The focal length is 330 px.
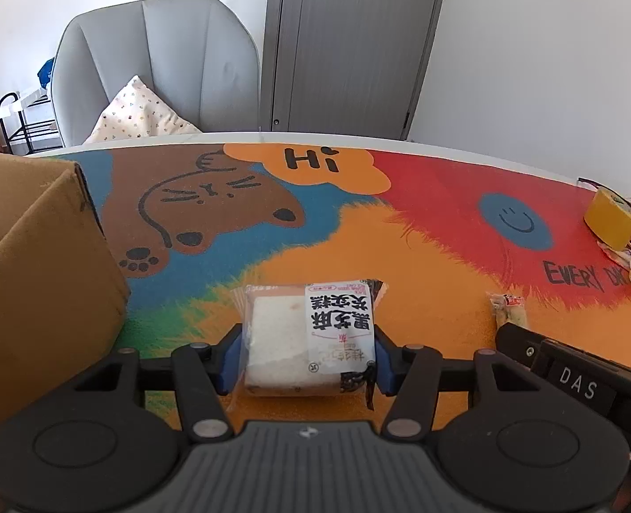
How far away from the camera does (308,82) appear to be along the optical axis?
5.138ft

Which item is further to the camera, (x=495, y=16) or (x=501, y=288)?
(x=495, y=16)

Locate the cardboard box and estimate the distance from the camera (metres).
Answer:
(41, 284), 0.083 metres

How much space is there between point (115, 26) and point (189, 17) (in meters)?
0.17

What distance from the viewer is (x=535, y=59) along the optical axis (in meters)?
0.76

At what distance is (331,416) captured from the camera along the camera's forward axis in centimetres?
14.7

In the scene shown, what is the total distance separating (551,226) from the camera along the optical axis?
0.30 m

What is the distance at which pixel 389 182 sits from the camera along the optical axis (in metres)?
0.30

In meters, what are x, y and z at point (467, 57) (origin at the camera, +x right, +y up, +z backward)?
(0.672, 0.868, -1.144)

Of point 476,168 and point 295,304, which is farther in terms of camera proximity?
point 476,168

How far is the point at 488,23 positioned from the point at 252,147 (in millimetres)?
1288

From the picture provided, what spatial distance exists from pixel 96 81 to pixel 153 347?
2.063 ft

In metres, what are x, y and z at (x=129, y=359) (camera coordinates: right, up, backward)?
(-0.054, -0.031, -0.083)

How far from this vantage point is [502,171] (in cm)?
37.2

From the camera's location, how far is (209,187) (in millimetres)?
261

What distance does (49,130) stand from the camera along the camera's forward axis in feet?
4.54

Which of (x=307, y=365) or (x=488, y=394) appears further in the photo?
(x=307, y=365)

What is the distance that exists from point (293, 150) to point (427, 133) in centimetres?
151.8
